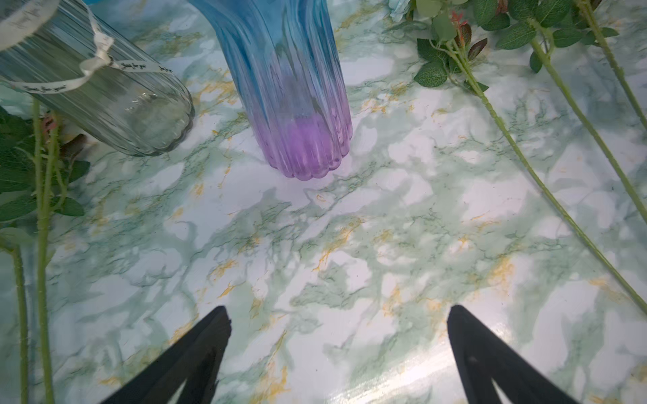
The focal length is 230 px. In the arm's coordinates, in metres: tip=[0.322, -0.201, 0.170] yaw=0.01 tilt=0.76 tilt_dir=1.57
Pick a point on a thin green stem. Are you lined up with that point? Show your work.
Thin green stem: pixel (542, 55)
Spot straight below the gripper: (332, 283)
Gap right in the image ≈ 0.263 m
Gap up in the image ≈ 0.250 m
Image right, in the arm's axes = (cos(yaw), sin(yaw)) = (cos(0.01), sin(0.01)) = (1.000, 0.010)
Image up, in the arm's axes = (-sin(yaw), cos(yaw)) = (-0.010, 1.000)
Move = gap right × image right + gap up × image up = 0.263 × (1.000, 0.010) + 0.250 × (-0.010, 1.000) = (0.261, 0.253) m
New position = tip + move = (0.322, -0.201) + (0.261, 0.253) = (0.583, 0.052) m
Length of the move = √(0.261² + 0.253²) = 0.363 m
Lined up (within 0.02 m)? 0.363 ≥ 0.02, so no
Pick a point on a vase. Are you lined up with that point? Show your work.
Vase: pixel (286, 27)
Spot straight below the gripper: (332, 283)
Gap right in the image ≈ -0.035 m
Gap up in the image ≈ 0.179 m
Image right, in the arm's axes = (cos(yaw), sin(yaw)) = (cos(0.01), sin(0.01)) = (1.000, 0.010)
Image up, in the arm's axes = (-sin(yaw), cos(yaw)) = (-0.010, 1.000)
Move = gap right × image right + gap up × image up = -0.035 × (1.000, 0.010) + 0.179 × (-0.010, 1.000) = (-0.037, 0.179) m
New position = tip + move = (0.322, -0.201) + (-0.037, 0.179) = (0.285, -0.022) m
Length of the move = √((-0.037)² + 0.179²) = 0.183 m
Lined up (within 0.02 m)? 0.183 ≥ 0.02, so no
